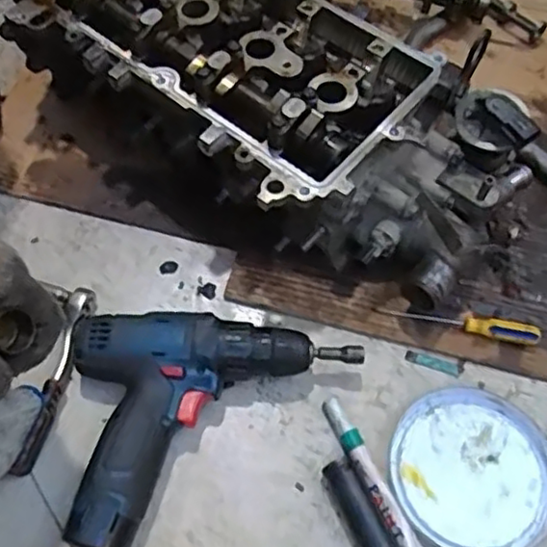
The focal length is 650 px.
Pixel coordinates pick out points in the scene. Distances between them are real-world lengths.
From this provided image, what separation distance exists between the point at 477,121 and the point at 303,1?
18.2 centimetres

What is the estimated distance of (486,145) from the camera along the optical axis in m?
0.540

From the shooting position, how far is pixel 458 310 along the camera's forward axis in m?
0.568

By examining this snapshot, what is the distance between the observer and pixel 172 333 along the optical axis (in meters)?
0.502

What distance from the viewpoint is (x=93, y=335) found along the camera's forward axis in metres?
0.501

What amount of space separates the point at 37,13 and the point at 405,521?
512 mm

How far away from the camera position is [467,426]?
0.520m

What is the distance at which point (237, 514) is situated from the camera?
19.18 inches

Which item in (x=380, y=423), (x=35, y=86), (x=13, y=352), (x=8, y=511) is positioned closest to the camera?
(x=13, y=352)

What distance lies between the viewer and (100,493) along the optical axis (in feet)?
1.451

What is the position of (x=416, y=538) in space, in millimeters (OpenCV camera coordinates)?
(100, 186, 474)

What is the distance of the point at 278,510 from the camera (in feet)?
1.609

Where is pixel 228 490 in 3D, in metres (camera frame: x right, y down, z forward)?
(-0.034, 0.162, 0.495)

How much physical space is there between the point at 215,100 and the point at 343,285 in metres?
0.194

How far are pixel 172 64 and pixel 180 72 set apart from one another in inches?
0.45

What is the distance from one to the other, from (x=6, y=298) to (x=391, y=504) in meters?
0.305

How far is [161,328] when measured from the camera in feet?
1.656

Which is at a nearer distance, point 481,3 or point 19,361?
point 19,361

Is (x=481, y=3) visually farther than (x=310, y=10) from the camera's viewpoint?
Yes

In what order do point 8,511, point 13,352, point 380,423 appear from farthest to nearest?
1. point 380,423
2. point 8,511
3. point 13,352

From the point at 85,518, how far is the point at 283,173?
0.274 metres

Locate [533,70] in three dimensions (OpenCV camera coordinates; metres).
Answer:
(0.281, -0.220, 0.713)

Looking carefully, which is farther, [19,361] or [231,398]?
[231,398]
